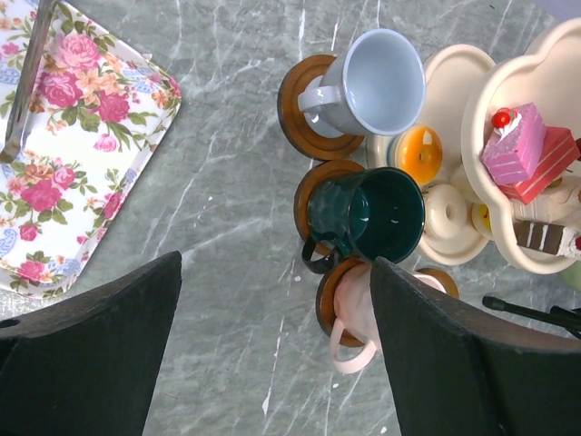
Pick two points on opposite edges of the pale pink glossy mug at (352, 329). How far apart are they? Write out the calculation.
True size ~ 10.3 cm
Edge pixels: (345, 273), (358, 370)
Size in the image = sqrt((358 - 345)**2 + (370 - 273)**2) = 98 px
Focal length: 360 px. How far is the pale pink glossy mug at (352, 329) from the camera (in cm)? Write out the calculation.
Depth = focal length * true size / size in the image = 360 * 10.3 / 98 = 37.8 cm
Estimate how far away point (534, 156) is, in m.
0.29
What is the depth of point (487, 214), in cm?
46.2
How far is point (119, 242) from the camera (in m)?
0.31
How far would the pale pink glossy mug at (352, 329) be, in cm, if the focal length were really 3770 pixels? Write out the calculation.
Depth = focal length * true size / size in the image = 3770 * 10.3 / 98 = 396.2 cm
